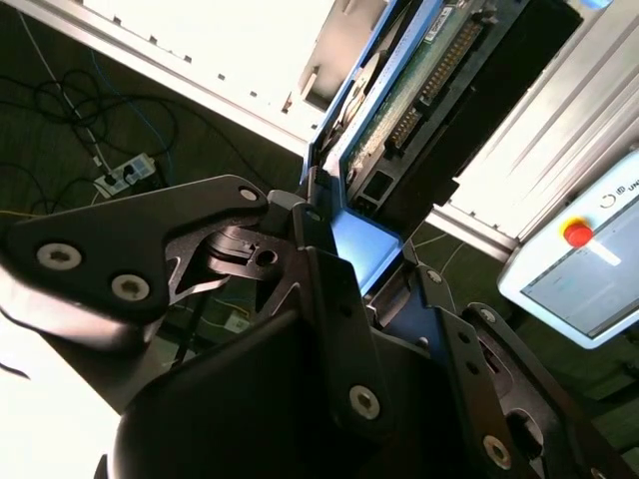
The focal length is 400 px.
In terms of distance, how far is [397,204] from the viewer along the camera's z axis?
0.12 m

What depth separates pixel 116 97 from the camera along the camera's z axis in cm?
127.2

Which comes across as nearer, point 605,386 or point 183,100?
point 183,100

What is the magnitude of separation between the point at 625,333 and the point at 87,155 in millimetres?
2308

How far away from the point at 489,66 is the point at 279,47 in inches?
14.70

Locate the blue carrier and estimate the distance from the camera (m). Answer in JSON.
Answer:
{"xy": [361, 247], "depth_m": 0.130}

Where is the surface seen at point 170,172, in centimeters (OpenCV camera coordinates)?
(-52.5, -23.2, 139.8)

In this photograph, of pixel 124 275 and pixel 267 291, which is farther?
pixel 267 291

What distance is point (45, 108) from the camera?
129.0cm

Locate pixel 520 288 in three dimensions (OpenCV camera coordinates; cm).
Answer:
(27.9, 7.1, 54.1)

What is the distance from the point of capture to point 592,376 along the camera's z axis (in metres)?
1.87

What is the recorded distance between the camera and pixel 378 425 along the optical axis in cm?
6.4

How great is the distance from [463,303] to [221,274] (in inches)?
69.22

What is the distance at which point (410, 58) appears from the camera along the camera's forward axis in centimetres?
13.6

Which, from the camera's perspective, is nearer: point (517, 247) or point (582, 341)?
point (517, 247)

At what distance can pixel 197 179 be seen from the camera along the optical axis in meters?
1.41

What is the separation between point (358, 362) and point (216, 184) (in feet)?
0.20

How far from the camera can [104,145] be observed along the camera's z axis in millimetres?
1351
